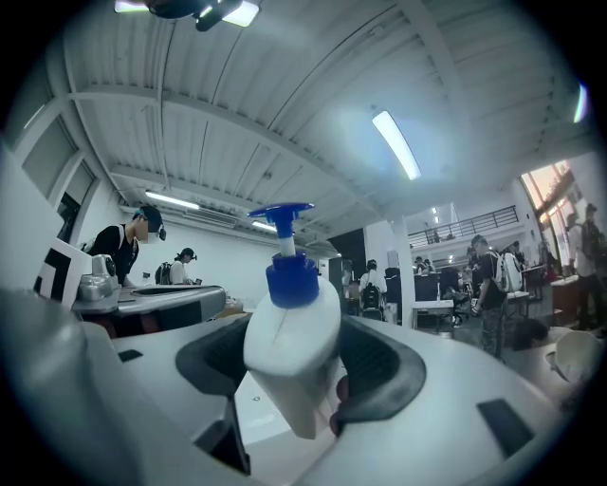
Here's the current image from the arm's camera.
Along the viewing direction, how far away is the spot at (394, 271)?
It's 283.5 centimeters away.
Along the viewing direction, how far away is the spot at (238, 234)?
It's 382.9 centimeters away.
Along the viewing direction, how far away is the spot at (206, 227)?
It's 327.7 centimeters away.
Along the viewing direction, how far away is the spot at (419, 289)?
It's 226.4 centimeters away.
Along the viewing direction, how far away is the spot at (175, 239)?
It's 302.6 centimeters away.
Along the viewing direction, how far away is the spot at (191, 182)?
It's 219.2 centimeters away.
